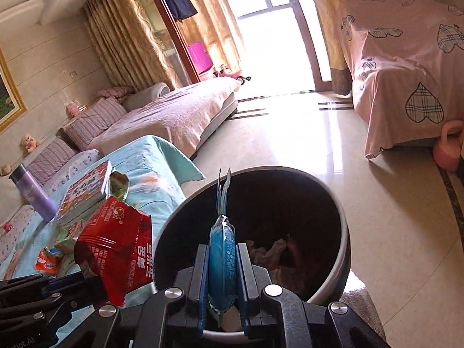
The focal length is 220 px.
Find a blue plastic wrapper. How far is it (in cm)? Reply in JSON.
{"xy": [221, 277], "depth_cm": 9.9}
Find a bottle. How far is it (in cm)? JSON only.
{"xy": [45, 210], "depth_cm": 50.0}
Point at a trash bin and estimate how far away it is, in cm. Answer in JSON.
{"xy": [271, 202], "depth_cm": 28.4}
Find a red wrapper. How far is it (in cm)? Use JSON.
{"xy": [113, 245], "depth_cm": 12.9}
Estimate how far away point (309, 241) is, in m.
0.264
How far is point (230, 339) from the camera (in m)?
0.129
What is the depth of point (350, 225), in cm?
68.8
